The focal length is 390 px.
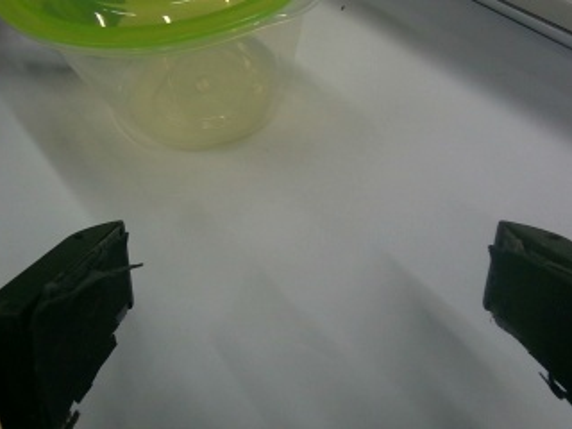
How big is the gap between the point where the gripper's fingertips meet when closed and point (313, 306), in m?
0.025

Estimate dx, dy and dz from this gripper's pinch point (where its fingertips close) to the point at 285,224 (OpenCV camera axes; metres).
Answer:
(-0.005, -0.003, 0.025)

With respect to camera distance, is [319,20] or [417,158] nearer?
[417,158]

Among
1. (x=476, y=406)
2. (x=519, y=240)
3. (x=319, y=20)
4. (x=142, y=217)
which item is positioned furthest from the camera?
(x=319, y=20)

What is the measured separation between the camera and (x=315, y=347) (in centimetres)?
11.7

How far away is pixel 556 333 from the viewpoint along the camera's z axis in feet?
0.239

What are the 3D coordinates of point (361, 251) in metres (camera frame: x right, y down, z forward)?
(0.025, 0.012, 0.131)

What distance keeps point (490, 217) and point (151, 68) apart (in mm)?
157

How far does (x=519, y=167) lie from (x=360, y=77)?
0.237 ft

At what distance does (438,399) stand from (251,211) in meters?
0.082

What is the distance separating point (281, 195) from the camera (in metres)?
0.143

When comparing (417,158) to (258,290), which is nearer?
(258,290)

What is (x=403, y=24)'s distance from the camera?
7.26 inches

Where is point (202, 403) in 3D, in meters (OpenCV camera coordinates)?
(-0.024, 0.054, 0.111)

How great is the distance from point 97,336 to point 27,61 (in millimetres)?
176

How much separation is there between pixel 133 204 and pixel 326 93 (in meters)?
0.091

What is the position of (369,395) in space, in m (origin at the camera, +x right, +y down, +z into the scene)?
(0.023, 0.051, 0.110)

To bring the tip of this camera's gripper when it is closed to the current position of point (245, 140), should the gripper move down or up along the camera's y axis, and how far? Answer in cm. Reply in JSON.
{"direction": "up", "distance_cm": 3.6}

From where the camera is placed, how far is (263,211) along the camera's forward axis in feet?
0.460

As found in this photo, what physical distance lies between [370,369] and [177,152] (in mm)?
106

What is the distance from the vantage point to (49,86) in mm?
177

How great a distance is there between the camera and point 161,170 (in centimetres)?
15.1

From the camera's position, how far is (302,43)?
0.597ft

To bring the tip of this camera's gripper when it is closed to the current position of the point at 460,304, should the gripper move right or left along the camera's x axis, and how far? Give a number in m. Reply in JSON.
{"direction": "right", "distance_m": 0.048}

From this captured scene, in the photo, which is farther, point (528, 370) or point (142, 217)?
point (142, 217)

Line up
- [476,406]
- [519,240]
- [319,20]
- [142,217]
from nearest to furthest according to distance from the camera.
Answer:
1. [519,240]
2. [476,406]
3. [142,217]
4. [319,20]

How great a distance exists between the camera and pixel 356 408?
4.27 inches
